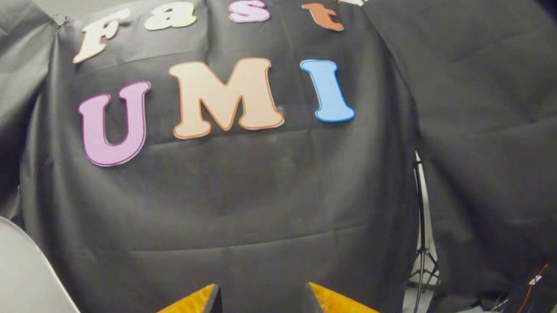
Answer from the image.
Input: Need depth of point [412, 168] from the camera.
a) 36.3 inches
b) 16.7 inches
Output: a
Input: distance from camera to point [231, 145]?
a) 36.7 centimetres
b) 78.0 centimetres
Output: b
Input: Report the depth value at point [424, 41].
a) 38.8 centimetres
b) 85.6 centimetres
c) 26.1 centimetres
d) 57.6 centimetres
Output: b
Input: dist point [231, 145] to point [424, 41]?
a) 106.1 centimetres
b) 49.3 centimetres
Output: a
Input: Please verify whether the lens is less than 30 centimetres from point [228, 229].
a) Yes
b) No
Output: b
